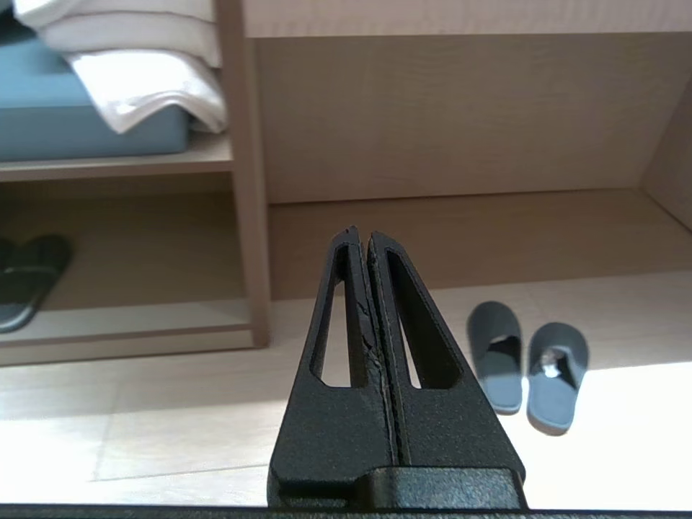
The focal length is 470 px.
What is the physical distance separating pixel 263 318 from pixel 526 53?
3.042 ft

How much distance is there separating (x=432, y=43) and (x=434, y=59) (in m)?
0.043

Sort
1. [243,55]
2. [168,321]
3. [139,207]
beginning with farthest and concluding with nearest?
[139,207] → [168,321] → [243,55]

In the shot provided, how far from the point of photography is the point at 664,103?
4.320 feet

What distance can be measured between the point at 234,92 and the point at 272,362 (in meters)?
0.530

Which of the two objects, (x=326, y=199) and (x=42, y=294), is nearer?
(x=42, y=294)

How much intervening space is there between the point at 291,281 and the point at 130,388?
1.368 feet

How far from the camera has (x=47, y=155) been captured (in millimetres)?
663

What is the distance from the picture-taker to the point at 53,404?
83.6 centimetres

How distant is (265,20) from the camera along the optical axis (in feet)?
1.896

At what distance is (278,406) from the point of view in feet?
2.800

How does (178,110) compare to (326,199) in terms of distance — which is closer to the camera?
(178,110)

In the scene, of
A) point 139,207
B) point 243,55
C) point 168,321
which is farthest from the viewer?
point 139,207

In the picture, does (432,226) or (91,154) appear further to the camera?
(432,226)

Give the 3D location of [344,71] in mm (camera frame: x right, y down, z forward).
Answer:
(-5, -467, 1149)

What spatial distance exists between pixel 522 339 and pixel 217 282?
66.3 centimetres

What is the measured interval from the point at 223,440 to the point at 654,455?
74.7 cm

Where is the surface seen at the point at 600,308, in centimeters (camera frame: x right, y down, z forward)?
(58.1, 11.1, 107.9)

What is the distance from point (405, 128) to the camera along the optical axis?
49.74 inches

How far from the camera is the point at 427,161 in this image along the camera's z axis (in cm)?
133.0

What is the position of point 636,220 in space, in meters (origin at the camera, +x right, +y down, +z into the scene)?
(0.830, -0.112, 1.348)

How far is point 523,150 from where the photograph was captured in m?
1.347

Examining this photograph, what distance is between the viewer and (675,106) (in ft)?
4.350
